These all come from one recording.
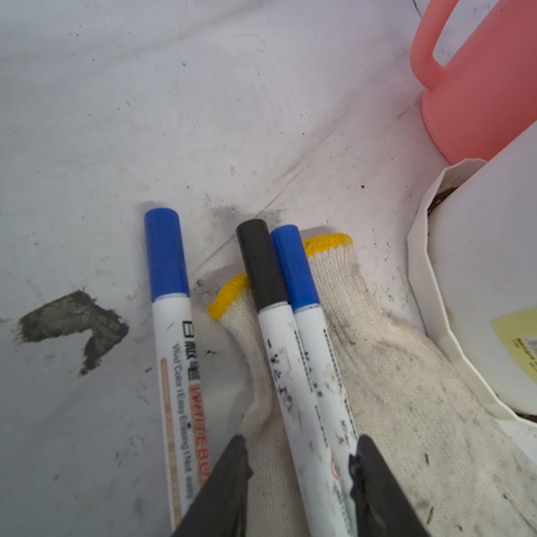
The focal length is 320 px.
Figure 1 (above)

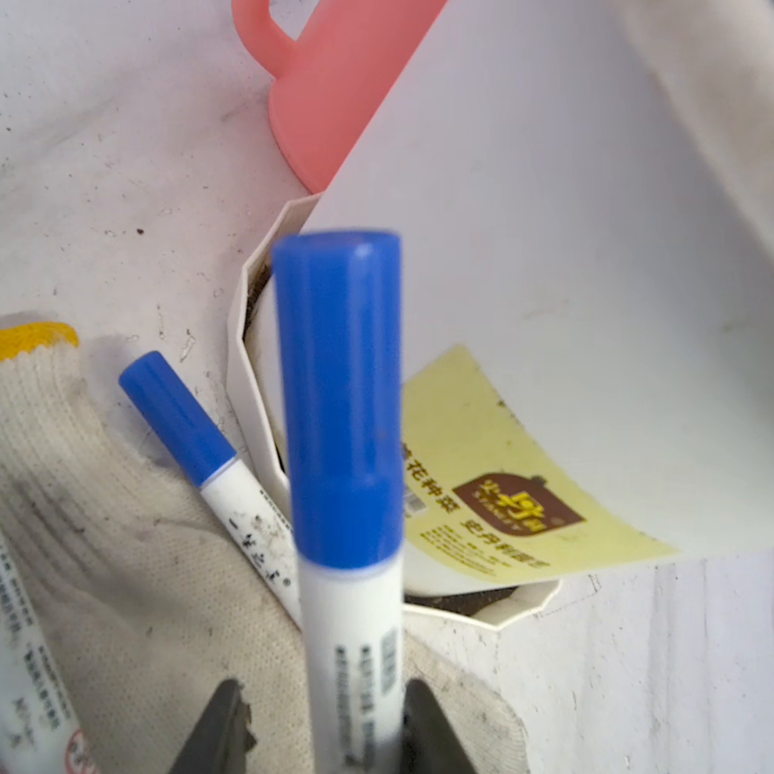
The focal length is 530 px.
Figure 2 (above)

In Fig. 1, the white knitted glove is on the right.
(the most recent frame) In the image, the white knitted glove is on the left.
